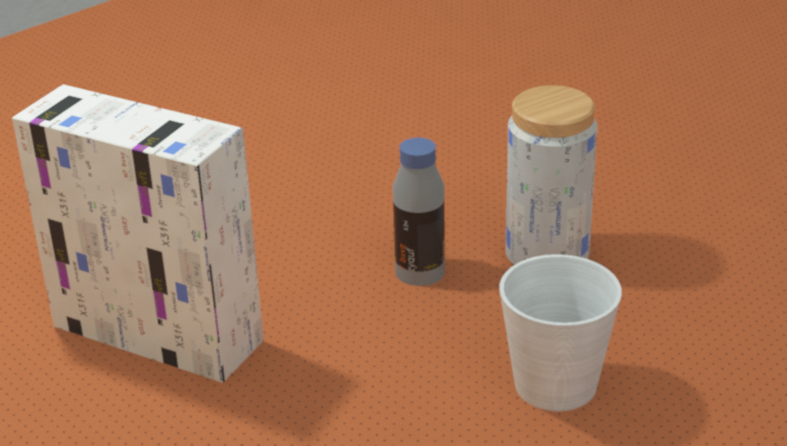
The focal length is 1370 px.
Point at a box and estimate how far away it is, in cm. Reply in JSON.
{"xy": [143, 228], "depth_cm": 103.4}
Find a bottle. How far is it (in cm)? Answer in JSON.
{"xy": [419, 215], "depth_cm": 114.6}
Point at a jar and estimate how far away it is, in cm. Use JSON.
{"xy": [550, 173], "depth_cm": 112.9}
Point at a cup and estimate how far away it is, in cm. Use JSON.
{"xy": [558, 349], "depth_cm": 99.9}
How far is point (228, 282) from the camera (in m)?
1.052
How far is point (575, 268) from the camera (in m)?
1.056
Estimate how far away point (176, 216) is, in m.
1.010
